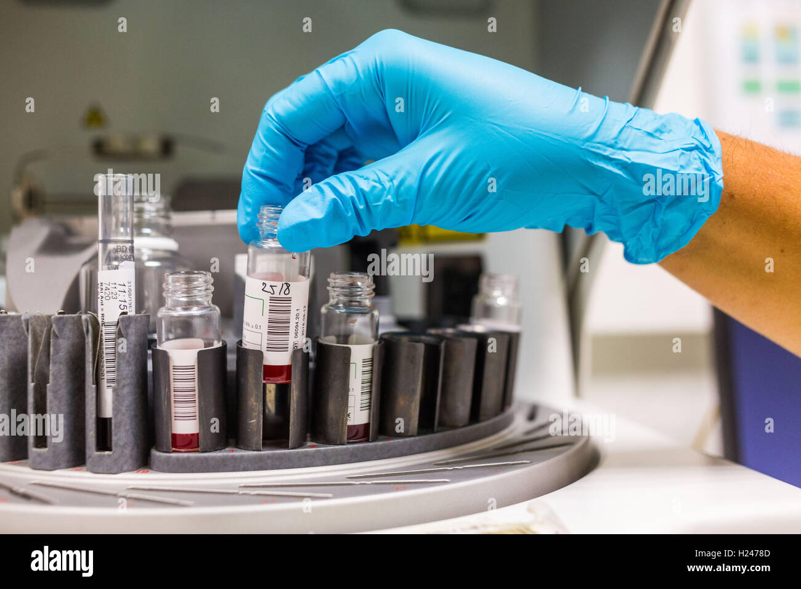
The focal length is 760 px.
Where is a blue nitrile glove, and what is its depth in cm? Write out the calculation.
Position in the image: (470, 154)
Endpoints: (258, 138), (718, 175)
Apparent size = sqrt((718 - 258)**2 + (175 - 138)**2) = 461 px
Actual size ~ 18.0 cm
Distance from the camera = focal length * actual size / apparent size = 760 * 18.0 / 461 = 29.7 cm
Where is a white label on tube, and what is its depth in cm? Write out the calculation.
Position in the image: (109, 319)
Endpoints: (101, 417), (122, 263)
Apparent size = sqrt((122 - 101)**2 + (417 - 263)**2) = 155 px
Actual size ~ 5.5 cm
Distance from the camera = focal length * actual size / apparent size = 760 * 5.5 / 155 = 27.0 cm
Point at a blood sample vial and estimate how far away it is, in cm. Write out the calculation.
Position in the image: (275, 298)
Endpoints: (272, 205), (277, 383)
Apparent size = sqrt((277 - 272)**2 + (383 - 205)**2) = 178 px
Actual size ~ 6.5 cm
Distance from the camera = focal length * actual size / apparent size = 760 * 6.5 / 178 = 27.8 cm
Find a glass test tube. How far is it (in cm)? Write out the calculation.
Position in the image: (114, 287)
Endpoints: (104, 448), (119, 174)
Apparent size = sqrt((119 - 104)**2 + (448 - 174)**2) = 274 px
Actual size ~ 9.9 cm
Distance from the camera = focal length * actual size / apparent size = 760 * 9.9 / 274 = 27.5 cm
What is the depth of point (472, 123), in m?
0.290
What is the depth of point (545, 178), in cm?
29.5
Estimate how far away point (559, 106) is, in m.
0.292
